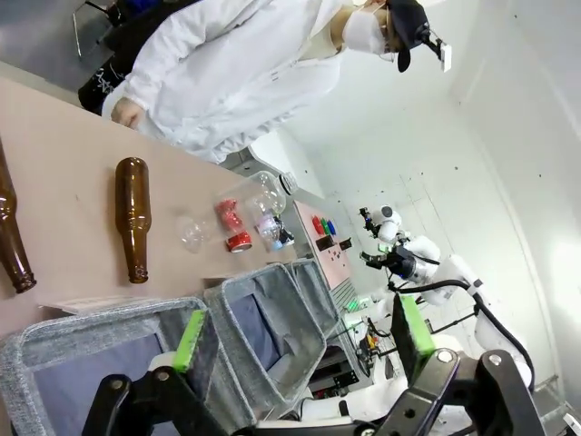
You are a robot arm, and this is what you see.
| camera-to-pixel (93, 187) distance | 0.42 m |
| depth reading for pixel (494, 86) | 2.49 m |
| pixel (72, 258) camera range | 0.34 m |
